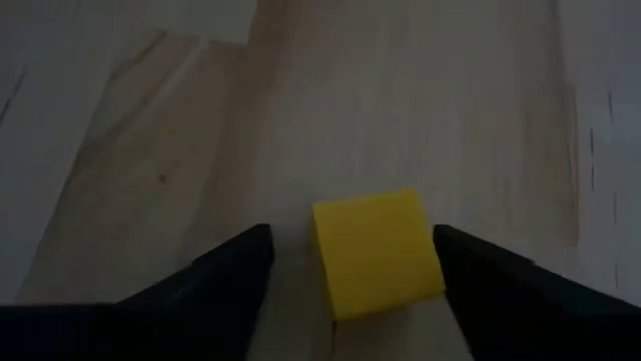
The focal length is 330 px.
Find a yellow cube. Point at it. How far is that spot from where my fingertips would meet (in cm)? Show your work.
Where the fingertips would meet: pixel (355, 237), depth ≈ 10.9 cm
Yellow cube: pixel (376, 250), depth ≈ 8.8 cm
Forward = object depth - fingertip depth = 8.8 - 10.9 = -2.1 cm
Right of the fingertips ≈ 0.4 cm
Down from the fingertips ≈ 0.0 cm
Distance = sqrt(forward^2 + right^2 + down^2) = sqrt((-2.1)^2 + 0.4^2 + 0.0^2) = 2.1 cm
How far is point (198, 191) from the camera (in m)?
0.11
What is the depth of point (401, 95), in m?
0.13
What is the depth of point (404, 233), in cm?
9.0
